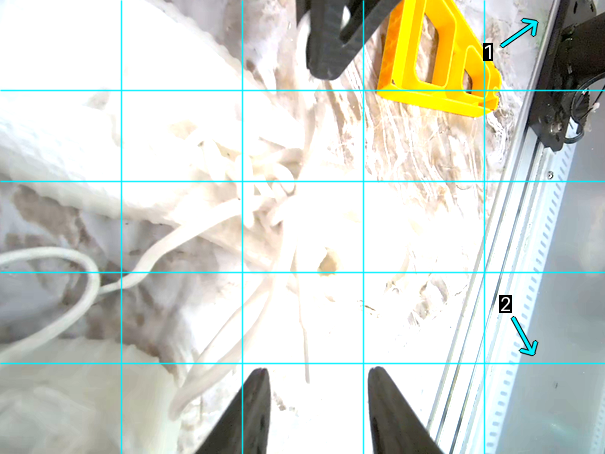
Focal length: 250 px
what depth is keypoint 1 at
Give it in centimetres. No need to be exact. 28 centimetres
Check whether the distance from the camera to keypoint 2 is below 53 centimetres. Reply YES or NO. YES
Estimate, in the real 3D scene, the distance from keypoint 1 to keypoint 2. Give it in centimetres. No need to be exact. 37 centimetres
